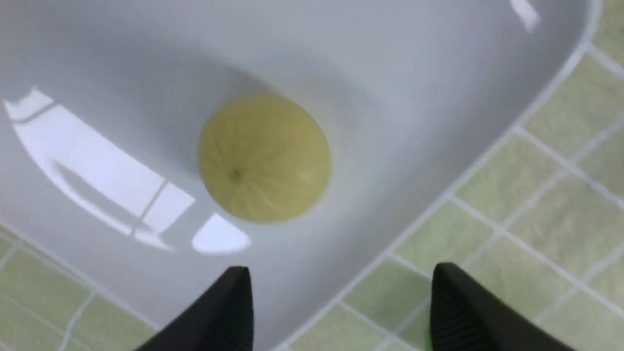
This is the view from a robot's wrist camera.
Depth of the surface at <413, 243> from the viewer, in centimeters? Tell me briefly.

21 cm, roughly.

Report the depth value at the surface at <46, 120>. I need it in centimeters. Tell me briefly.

About 21 cm from the camera.

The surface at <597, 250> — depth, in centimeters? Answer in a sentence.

That's 20 cm.

